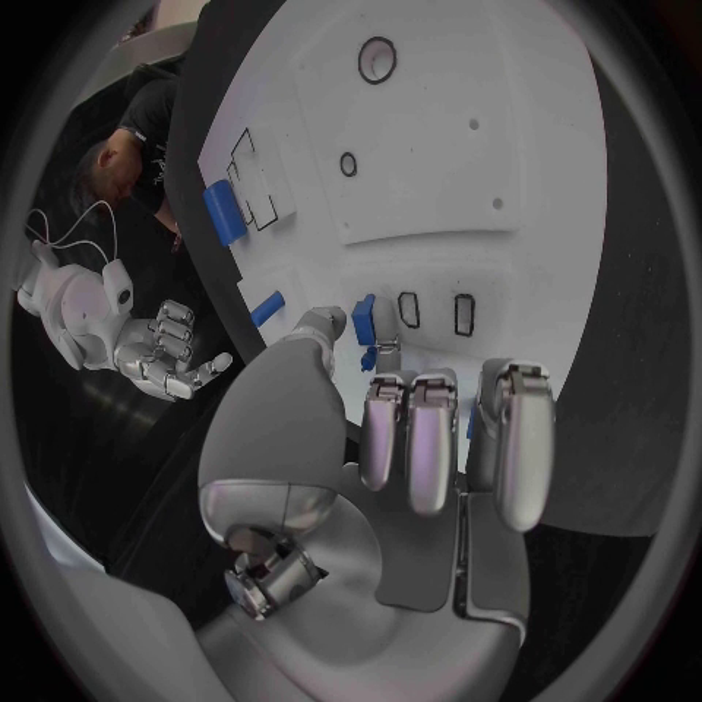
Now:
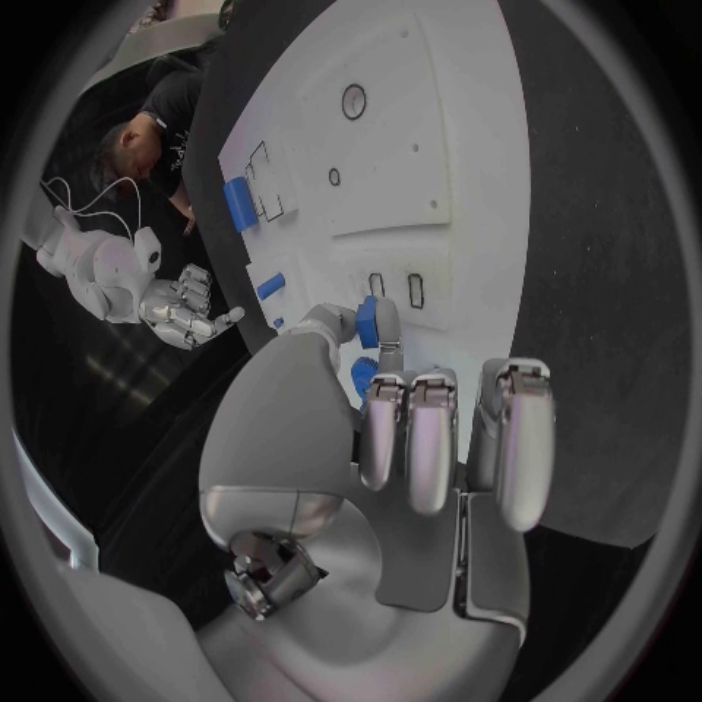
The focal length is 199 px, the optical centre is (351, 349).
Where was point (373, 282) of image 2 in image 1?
[404, 303]
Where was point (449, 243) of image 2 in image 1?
[510, 255]
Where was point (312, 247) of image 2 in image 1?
[317, 259]
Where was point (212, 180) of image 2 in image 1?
[193, 189]
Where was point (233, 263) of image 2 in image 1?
[223, 282]
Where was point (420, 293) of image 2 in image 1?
[470, 317]
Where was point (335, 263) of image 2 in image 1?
[351, 279]
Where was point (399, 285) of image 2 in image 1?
[442, 308]
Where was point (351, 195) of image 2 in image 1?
[375, 188]
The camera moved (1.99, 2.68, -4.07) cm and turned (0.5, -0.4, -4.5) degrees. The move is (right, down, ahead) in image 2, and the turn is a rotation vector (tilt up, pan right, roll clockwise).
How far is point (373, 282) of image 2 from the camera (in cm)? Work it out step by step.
Same point in image 1: (404, 303)
Lens distortion: too large to triangulate
Depth ≈ 17.4 cm
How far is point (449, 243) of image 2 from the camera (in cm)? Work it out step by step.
Same point in image 1: (510, 255)
Lens distortion: too large to triangulate
Depth ≈ 12.1 cm
